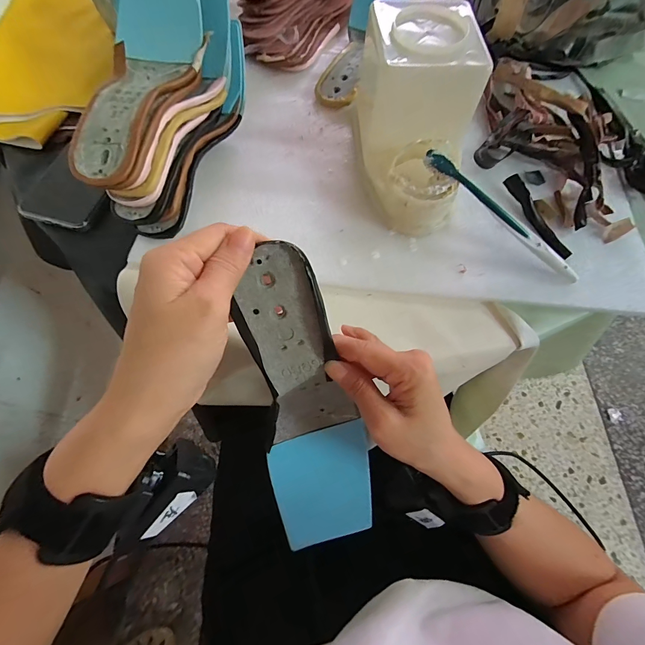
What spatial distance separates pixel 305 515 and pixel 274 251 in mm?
223

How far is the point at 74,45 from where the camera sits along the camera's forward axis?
0.465 metres

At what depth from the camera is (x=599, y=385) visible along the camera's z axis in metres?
1.018

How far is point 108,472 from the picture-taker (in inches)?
6.35

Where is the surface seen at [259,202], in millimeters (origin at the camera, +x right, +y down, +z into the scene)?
(-68, -128, 358)

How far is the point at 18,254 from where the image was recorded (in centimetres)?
48.5

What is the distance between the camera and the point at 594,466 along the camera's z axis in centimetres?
92.0

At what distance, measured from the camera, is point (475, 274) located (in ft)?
1.087

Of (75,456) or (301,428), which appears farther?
(301,428)

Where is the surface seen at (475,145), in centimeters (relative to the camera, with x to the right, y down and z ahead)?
(17.9, -20.7, 39.2)

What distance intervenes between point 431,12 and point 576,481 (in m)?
1.085

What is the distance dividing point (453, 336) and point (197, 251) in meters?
0.238

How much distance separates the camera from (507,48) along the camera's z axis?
1.541 feet

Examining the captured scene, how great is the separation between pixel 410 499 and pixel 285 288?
0.680ft

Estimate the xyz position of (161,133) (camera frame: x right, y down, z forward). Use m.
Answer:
(-0.146, -0.171, 0.304)

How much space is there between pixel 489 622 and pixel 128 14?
566 millimetres

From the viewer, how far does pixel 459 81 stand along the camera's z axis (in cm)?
29.6

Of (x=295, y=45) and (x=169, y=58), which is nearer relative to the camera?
(x=169, y=58)

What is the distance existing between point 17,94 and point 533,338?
668mm

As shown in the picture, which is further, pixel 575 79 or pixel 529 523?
pixel 575 79

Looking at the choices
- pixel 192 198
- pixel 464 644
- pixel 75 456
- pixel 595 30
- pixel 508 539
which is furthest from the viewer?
pixel 595 30

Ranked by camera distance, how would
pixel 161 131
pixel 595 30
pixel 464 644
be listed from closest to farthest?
pixel 464 644 → pixel 161 131 → pixel 595 30

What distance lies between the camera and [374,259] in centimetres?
33.7
